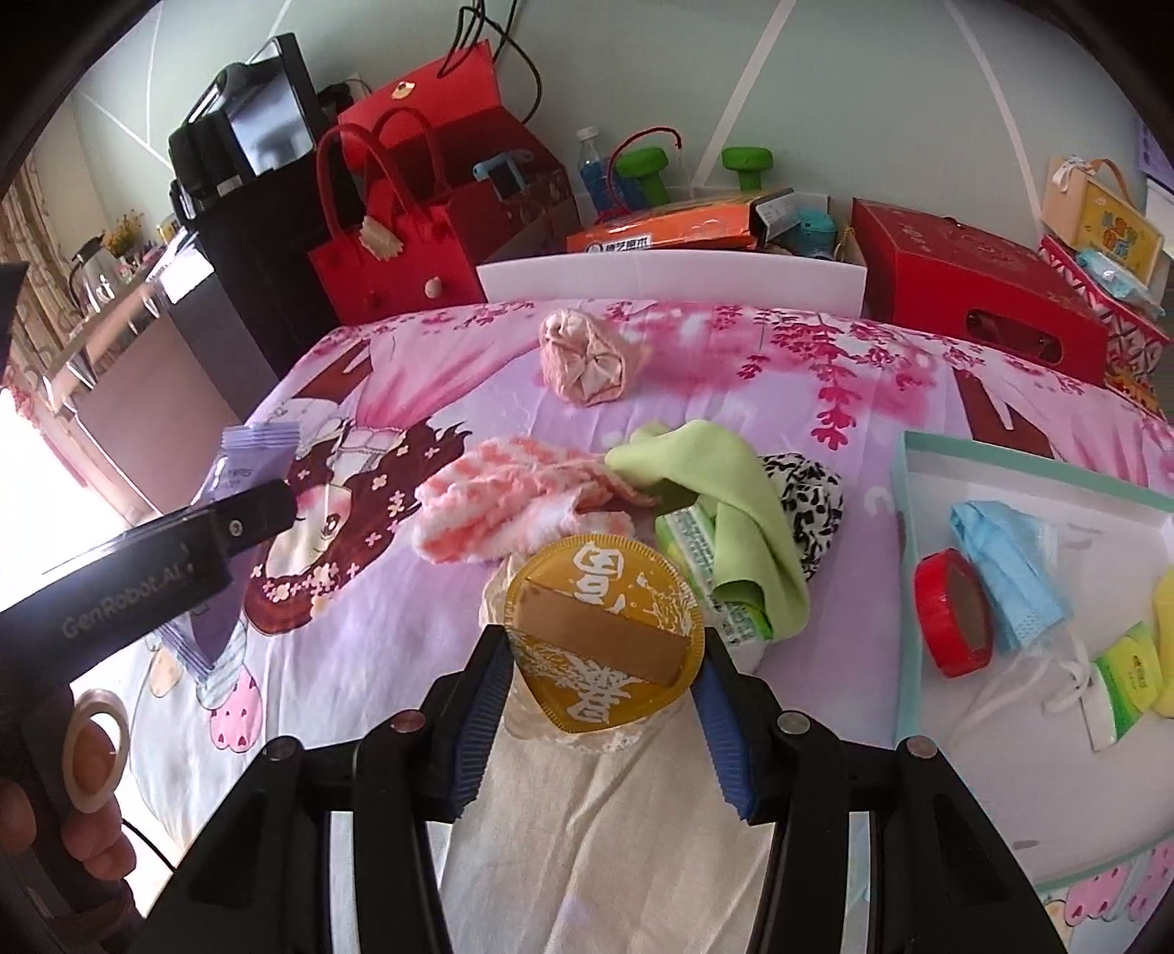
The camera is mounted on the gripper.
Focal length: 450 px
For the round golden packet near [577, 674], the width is 4.8 cm.
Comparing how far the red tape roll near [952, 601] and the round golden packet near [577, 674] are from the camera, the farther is the red tape roll.
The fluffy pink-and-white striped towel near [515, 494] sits 19.1 cm from the camera.
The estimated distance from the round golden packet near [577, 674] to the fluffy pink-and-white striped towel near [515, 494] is 10.2 cm.
